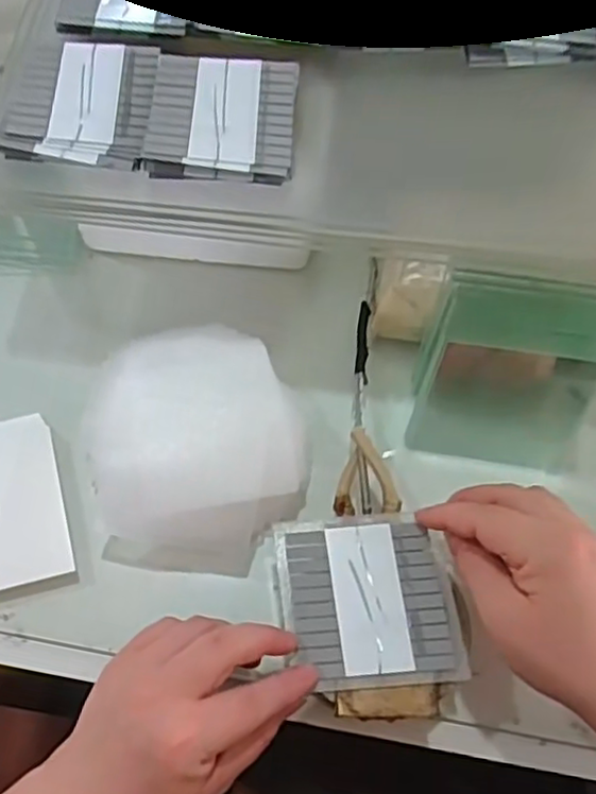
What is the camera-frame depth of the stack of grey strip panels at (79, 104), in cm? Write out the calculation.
Edges: (8, 104), (150, 104)
Actual size across the line of sight ≈ 8.1 cm
Size in pixels = 150 − 8 = 142 px
Focal length ≈ 700 px
Depth = focal length × actual size / size in pixels = 700 × 8.1 / 142 = 39.9 cm
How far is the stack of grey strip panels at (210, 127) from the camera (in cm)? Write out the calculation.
Edges: (148, 119), (295, 119)
Actual size across the line of sight ≈ 8.2 cm
Size in pixels = 295 − 148 = 147 px
Depth = focal length × actual size / size in pixels = 700 × 8.2 / 147 = 39.0 cm
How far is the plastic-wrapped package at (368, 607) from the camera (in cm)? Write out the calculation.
Edges: (274, 598), (456, 598)
Actual size across the line of sight ≈ 9.7 cm
Size in pixels = 456 − 274 = 182 px
Depth = focal length × actual size / size in pixels = 700 × 9.7 / 182 = 37.3 cm
